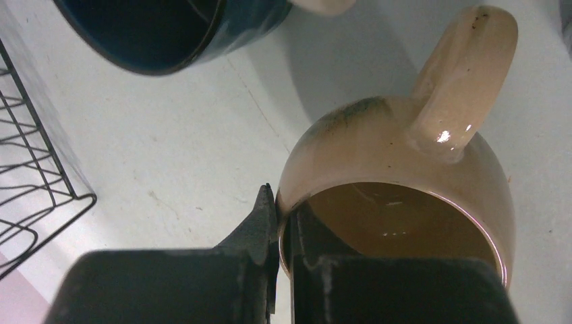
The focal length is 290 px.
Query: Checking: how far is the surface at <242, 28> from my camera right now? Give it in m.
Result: That's 0.121 m.
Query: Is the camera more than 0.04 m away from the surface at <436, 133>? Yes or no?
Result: yes
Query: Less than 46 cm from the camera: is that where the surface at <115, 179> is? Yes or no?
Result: yes
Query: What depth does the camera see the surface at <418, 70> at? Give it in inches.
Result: About 6.4 in from the camera.
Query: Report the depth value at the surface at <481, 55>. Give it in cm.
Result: Roughly 7.7 cm.
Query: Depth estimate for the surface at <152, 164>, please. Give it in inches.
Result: Maybe 11.0 in.
